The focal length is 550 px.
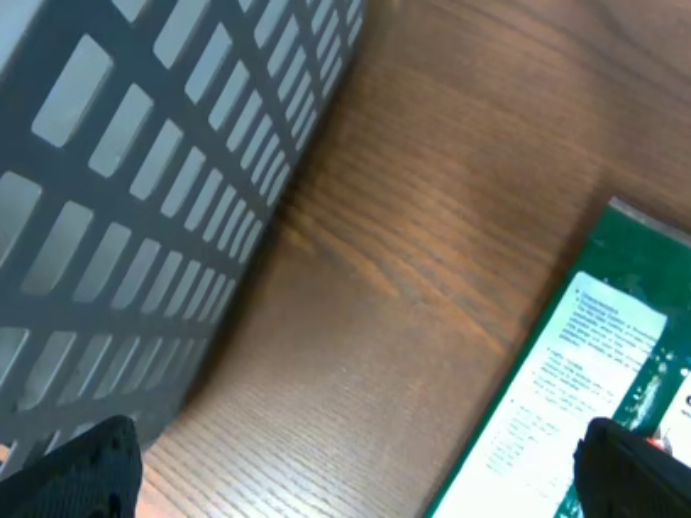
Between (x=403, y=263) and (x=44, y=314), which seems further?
(x=403, y=263)

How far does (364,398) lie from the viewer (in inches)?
13.23

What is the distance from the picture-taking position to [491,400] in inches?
12.75

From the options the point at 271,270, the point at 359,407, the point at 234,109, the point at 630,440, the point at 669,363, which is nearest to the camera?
the point at 630,440

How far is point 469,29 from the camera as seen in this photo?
1.237ft

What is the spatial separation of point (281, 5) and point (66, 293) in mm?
146

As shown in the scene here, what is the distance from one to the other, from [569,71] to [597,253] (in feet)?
0.445

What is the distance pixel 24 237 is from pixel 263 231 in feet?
0.691

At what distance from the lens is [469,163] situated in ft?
1.171

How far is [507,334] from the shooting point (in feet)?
1.088

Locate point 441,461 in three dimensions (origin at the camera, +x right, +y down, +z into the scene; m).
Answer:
(0.056, 0.119, 0.323)

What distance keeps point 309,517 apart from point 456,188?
0.221 meters

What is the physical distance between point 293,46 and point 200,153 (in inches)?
3.19

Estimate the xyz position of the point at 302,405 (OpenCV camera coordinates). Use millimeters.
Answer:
(-27, 90, 341)

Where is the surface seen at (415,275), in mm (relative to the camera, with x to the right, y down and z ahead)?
(44, 10, 347)

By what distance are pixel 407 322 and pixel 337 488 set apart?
0.352 feet

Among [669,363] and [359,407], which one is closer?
[669,363]

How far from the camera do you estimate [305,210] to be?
1.202 ft

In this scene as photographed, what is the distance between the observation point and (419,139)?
0.365 metres

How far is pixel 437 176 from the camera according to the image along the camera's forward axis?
0.358 m

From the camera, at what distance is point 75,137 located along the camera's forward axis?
0.478 ft

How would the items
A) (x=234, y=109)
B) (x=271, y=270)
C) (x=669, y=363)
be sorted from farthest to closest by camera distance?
(x=271, y=270) > (x=669, y=363) > (x=234, y=109)

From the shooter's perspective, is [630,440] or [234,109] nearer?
[630,440]
